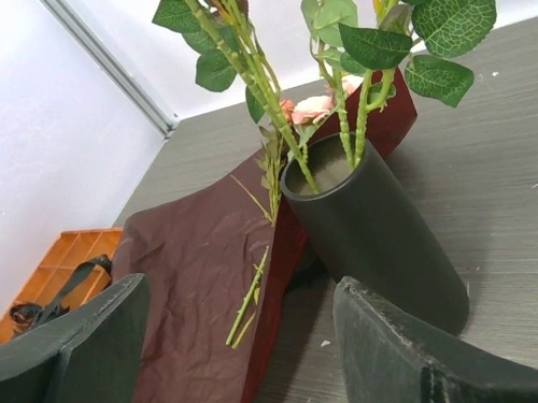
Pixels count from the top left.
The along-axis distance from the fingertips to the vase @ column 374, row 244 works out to 13 centimeters.
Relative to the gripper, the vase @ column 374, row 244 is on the right.
